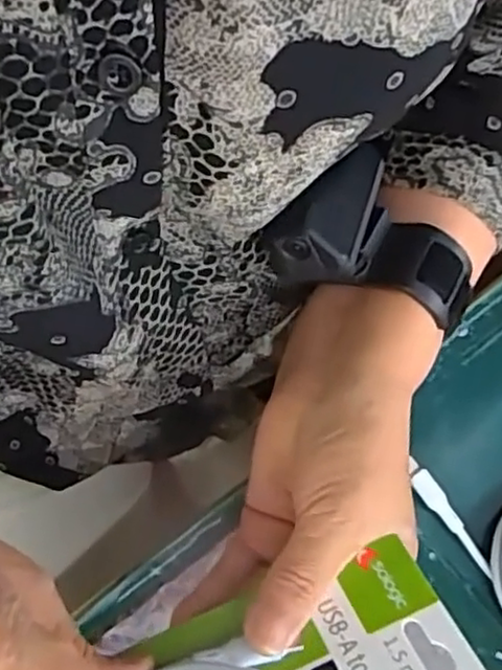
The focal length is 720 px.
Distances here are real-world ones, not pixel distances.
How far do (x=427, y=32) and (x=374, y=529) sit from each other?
16.5 centimetres

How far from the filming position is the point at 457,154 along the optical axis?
33.3cm

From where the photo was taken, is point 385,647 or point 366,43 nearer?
point 366,43

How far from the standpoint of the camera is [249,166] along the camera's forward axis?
226 millimetres

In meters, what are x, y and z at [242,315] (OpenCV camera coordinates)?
(-0.005, -0.009, 0.339)

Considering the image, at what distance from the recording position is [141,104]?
201mm

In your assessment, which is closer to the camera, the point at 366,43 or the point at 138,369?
the point at 366,43

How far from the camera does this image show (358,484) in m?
0.267

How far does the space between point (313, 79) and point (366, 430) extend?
0.130 metres

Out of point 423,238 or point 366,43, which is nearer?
point 366,43

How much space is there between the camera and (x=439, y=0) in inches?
8.23

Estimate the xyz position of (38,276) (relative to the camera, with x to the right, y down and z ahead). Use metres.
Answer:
(-0.070, -0.019, 0.232)

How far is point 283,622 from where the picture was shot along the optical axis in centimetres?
25.2

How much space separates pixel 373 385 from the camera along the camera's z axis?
0.286 meters

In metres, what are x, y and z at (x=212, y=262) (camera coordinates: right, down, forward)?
(-0.017, -0.030, 0.308)

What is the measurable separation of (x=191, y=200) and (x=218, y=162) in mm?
22

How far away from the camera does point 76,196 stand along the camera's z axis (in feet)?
0.749

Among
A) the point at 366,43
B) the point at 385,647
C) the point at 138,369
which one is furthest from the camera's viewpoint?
the point at 138,369

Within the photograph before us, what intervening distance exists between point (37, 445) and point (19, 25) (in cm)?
26.3

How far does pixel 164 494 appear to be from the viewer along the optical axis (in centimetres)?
54.1

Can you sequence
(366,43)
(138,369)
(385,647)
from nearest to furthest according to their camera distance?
1. (366,43)
2. (385,647)
3. (138,369)

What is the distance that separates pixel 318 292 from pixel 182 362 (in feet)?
0.230

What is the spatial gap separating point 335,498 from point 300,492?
16 mm
